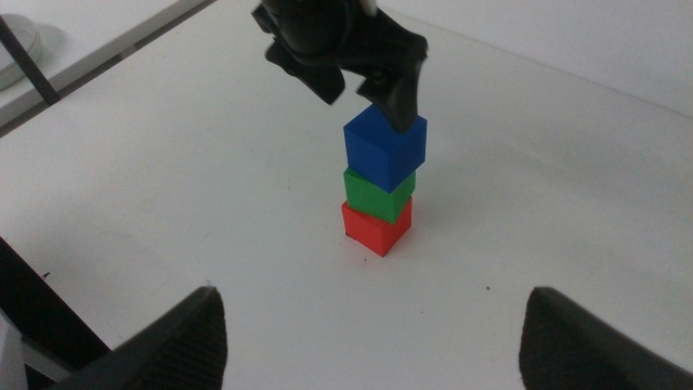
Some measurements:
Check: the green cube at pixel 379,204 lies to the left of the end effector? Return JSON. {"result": false}
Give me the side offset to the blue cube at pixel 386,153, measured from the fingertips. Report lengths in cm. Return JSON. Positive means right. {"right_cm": 2.3}
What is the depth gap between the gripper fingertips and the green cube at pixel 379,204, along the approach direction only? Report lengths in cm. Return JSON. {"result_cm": 31.1}
